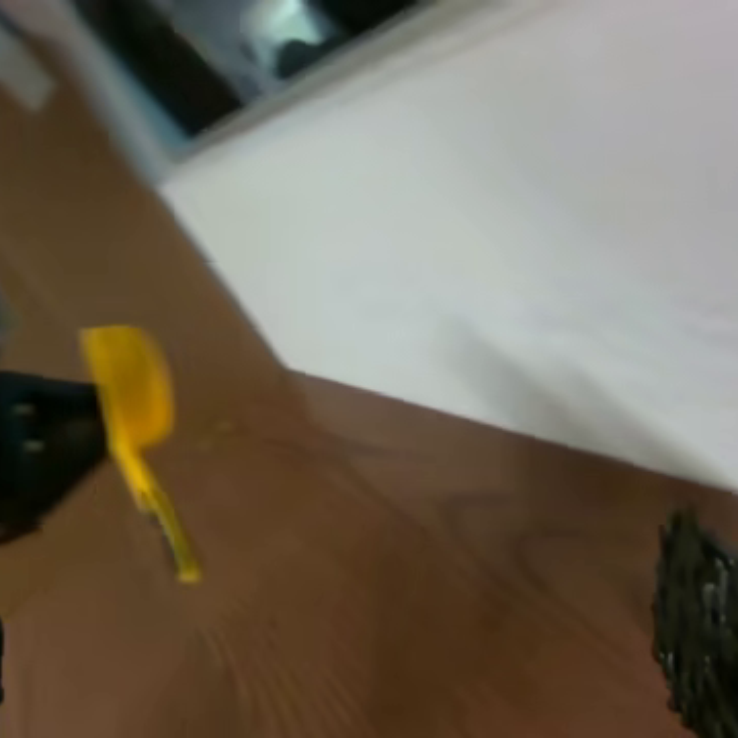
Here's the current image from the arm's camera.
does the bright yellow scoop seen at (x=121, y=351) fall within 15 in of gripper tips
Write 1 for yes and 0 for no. 1
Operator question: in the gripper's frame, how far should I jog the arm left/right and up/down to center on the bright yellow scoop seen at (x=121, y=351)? 3.3 in left / 2.0 in down
